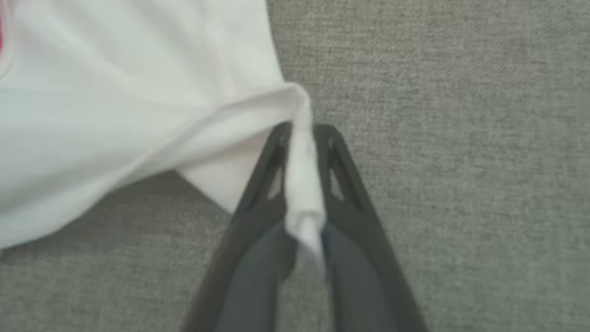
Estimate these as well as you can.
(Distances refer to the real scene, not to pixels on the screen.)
What's the spatial distance between the spot at (x=237, y=143) and the spot at (x=380, y=128)?
1.5 inches.
What depth does the camera see the spot at (x=237, y=143) at?
4.5 inches.
Can you measure the spot at (x=262, y=103) to the spot at (x=583, y=211)?
3.1 inches.
How far from the camera would you say the spot at (x=399, y=2) is?
5.2 inches.
How far back from the lens is the spot at (x=380, y=128)?
5.0 inches.
In this image, is the spot at (x=281, y=105) over 3 inches away from the camera? Return a boolean.
True
Quick one: depth of the spot at (x=583, y=211)?
4.6 inches.
So how far away from us is the spot at (x=262, y=103) in this picture?
4.5 inches.
